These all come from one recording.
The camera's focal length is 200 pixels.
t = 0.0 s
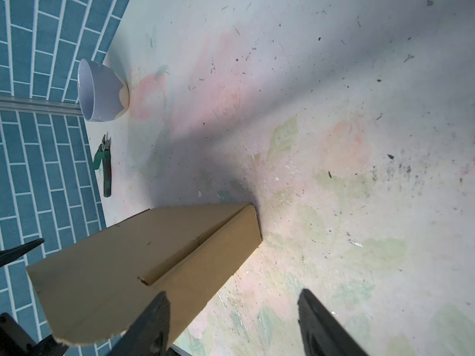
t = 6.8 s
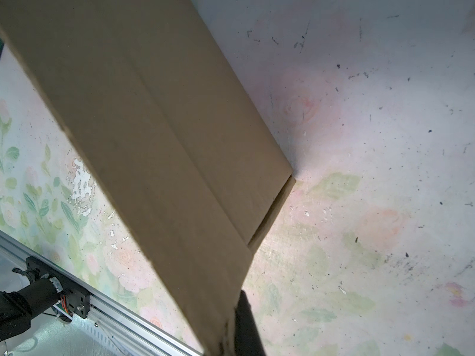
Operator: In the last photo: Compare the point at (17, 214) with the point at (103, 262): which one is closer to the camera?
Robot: point at (103, 262)
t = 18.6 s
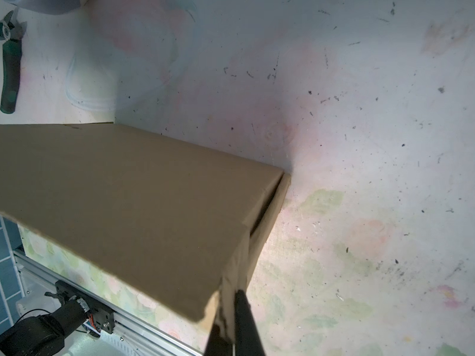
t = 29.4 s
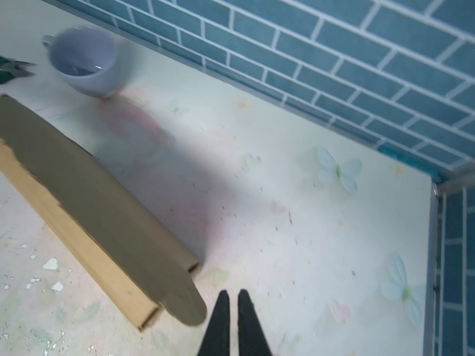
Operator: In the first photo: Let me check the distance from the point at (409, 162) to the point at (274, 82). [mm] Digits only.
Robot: 145
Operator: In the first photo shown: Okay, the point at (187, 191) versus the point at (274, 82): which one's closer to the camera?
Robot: point at (274, 82)
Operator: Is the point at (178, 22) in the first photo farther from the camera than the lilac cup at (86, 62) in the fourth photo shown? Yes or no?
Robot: No.
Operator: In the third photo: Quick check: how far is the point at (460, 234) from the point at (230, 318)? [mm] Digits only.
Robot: 258
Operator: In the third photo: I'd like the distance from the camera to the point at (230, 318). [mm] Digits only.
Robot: 73
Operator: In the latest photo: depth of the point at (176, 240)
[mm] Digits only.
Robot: 341
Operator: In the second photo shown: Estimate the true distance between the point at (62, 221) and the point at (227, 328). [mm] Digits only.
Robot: 494
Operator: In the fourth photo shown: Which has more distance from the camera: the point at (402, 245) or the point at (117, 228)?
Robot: point at (402, 245)
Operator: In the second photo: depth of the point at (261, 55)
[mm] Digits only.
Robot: 230
